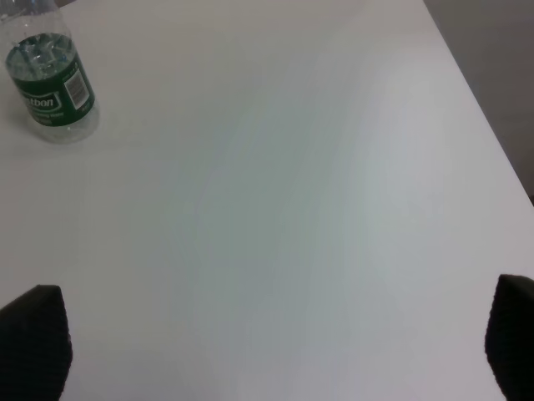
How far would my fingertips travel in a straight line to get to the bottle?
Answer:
0.360 meters
